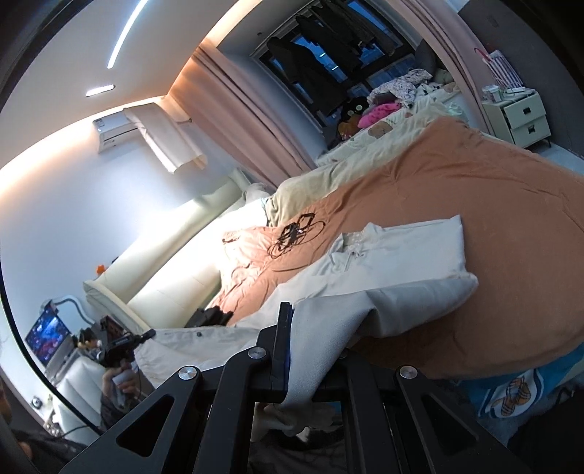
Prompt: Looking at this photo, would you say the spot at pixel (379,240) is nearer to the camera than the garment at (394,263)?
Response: no

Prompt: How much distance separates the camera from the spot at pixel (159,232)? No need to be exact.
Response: ~56 inches

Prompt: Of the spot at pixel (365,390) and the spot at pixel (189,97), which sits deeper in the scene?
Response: the spot at pixel (189,97)

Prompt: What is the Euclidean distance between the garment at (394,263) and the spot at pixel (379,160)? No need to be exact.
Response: ~34 inches

